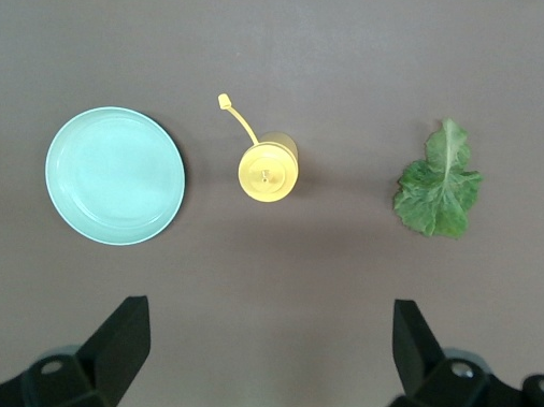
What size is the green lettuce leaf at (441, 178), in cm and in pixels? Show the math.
Real size ≈ 16.0 cm
Edges: (423, 233), (459, 126)
Apparent size = √((459 − 423)² + (233 − 126)²) = 113 px
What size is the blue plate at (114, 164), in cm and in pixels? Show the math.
Real size ≈ 19.6 cm
Edges: (46, 176), (184, 176)
Apparent size = 184 − 46 = 138 px
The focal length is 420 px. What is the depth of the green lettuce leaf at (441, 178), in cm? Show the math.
Depth = focal length × real size ÷ apparent size = 420 × 16.0 ÷ 113 = 59.5 cm
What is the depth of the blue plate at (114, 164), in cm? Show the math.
Depth = focal length × real size ÷ apparent size = 420 × 19.6 ÷ 138 = 59.7 cm
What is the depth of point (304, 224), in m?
0.611
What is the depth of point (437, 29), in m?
0.568
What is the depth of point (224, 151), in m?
0.598
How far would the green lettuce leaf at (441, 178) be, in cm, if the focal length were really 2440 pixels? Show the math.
Depth = focal length × real size ÷ apparent size = 2440 × 16.0 ÷ 113 = 345.5 cm
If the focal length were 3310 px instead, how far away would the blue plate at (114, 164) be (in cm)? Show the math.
Depth = focal length × real size ÷ apparent size = 3310 × 19.6 ÷ 138 = 470.1 cm
